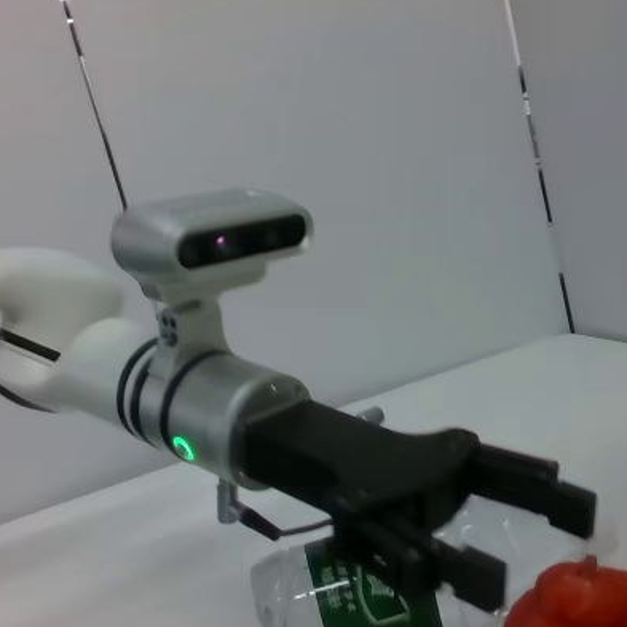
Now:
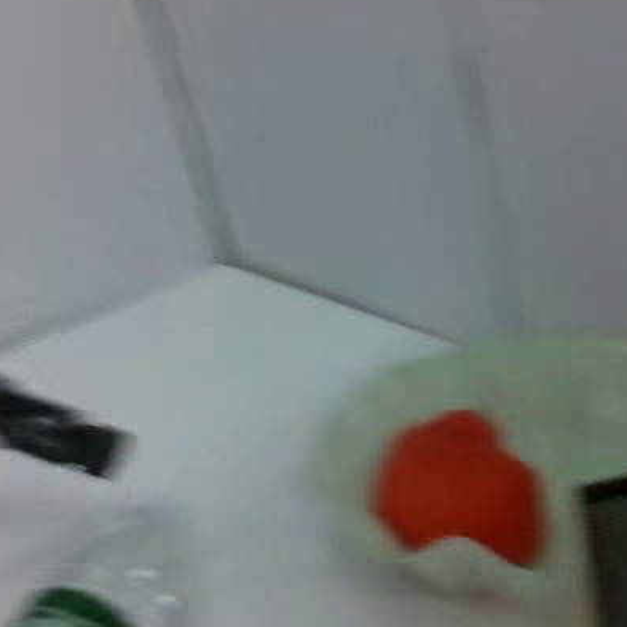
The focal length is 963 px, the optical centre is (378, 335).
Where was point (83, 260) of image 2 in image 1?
[446, 319]
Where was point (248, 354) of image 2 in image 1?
[603, 395]
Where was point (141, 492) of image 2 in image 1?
hidden
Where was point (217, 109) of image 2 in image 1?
[578, 175]
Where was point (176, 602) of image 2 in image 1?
[555, 560]
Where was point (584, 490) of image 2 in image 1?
out of view
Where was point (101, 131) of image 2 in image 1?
[469, 203]
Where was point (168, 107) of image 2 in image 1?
[529, 183]
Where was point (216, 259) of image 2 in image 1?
[564, 327]
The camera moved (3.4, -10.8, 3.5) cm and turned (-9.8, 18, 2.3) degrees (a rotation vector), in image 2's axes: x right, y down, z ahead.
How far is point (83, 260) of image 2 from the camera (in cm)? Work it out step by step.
In image 1: (446, 319)
Lens distortion: small
With the camera's turn undone = (446, 319) rotated by (9.8, -18, -2.3) degrees = (132, 151)
Disparity in y = 151 − 260 = -109 px
Pixels from centre = 151 − 335 = -184 px
Depth = (focal length × move down − pixels from centre × move ahead) ÷ disparity = (963 × (-10.8) − (-184) × 3.5) ÷ (-109) = (-10400.4 − (-644)) ÷ (-109) = -9756.4 ÷ (-109) = 89.5 cm
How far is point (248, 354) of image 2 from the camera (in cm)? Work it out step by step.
In image 1: (603, 395)
Lens distortion: small
With the camera's turn undone = (603, 395) rotated by (9.8, -18, -2.3) degrees = (295, 226)
Disparity in y = 226 − 354 = -128 px
Pixels from centre = 226 − 335 = -109 px
Depth = (focal length × move down − pixels from centre × move ahead) ÷ disparity = (963 × (-10.8) − (-109) × 3.5) ÷ (-128) = (-10400.4 − (-381.5)) ÷ (-128) = -10018.9 ÷ (-128) = 78.3 cm
